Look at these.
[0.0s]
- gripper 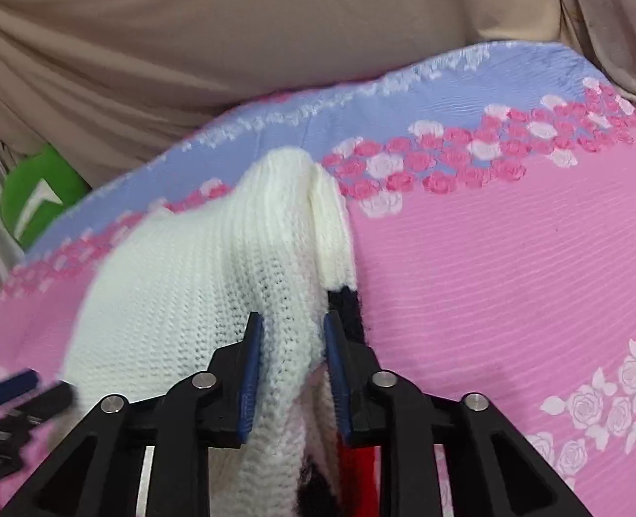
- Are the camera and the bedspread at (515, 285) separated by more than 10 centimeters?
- yes
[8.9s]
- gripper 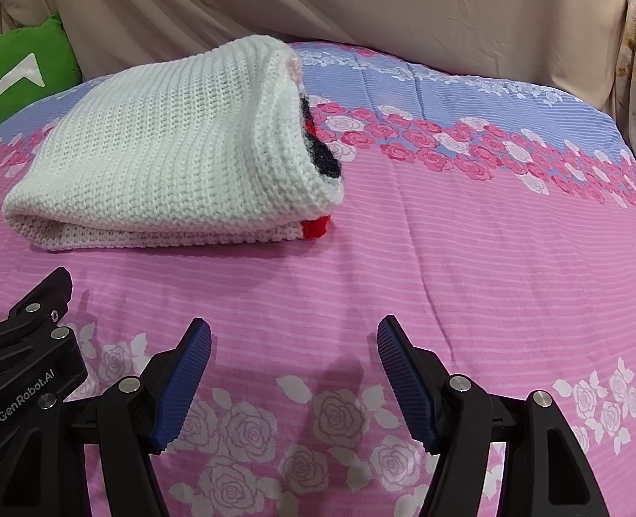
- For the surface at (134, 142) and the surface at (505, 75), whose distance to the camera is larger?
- the surface at (505, 75)
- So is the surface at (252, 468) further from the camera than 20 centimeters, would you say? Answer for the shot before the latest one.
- no
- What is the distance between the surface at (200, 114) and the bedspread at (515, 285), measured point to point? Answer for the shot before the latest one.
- 64.3 centimeters
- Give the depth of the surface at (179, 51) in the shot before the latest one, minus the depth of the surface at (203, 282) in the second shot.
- 26.0 centimeters
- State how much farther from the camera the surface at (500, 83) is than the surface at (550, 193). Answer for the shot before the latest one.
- 11.2 centimeters
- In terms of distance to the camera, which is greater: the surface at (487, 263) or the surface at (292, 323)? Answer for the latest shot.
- the surface at (487, 263)
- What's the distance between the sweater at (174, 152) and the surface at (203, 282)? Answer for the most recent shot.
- 7.1 centimeters
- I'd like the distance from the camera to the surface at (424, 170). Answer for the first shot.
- 26.4 centimeters
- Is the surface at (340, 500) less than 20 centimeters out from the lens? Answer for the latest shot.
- yes
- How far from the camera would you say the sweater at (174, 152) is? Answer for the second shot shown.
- 14.1 centimeters
